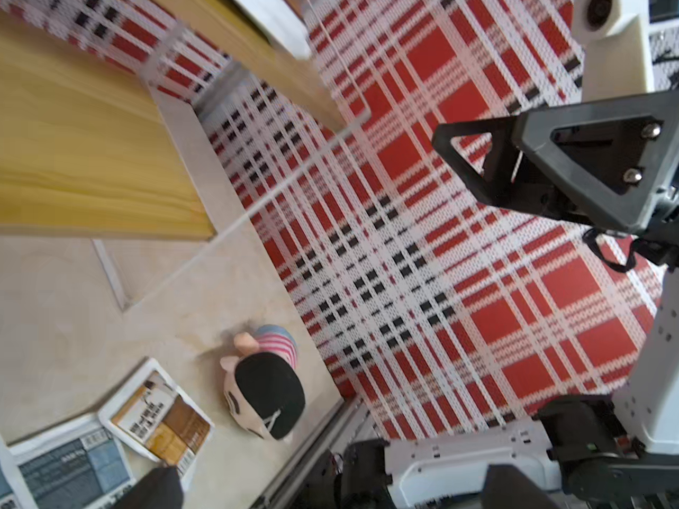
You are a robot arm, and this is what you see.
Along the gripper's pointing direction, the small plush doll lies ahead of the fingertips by 284mm.
